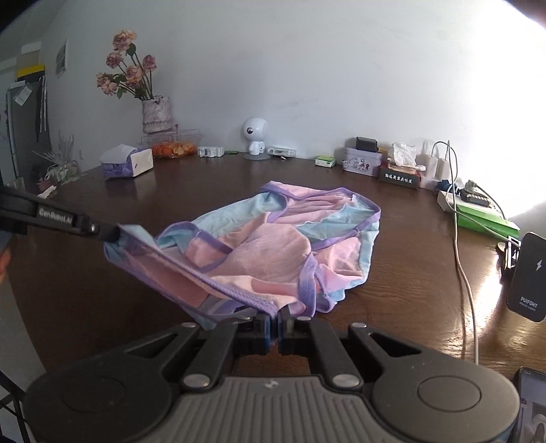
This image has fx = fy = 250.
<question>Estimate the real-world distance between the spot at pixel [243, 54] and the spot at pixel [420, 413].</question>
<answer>96.7 cm.</answer>
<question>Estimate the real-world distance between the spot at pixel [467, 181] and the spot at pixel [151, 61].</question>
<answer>115.0 cm.</answer>
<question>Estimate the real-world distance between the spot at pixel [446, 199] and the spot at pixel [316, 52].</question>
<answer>55.8 cm.</answer>
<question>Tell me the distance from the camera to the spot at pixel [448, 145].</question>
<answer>51.2 cm.</answer>
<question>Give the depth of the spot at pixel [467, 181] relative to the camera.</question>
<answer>54.8 cm.</answer>
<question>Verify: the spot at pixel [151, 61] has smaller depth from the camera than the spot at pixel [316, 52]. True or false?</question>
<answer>False.</answer>
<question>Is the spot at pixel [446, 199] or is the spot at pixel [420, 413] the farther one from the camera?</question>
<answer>The spot at pixel [446, 199].</answer>
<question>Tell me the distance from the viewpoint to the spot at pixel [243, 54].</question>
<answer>68.7 cm.</answer>
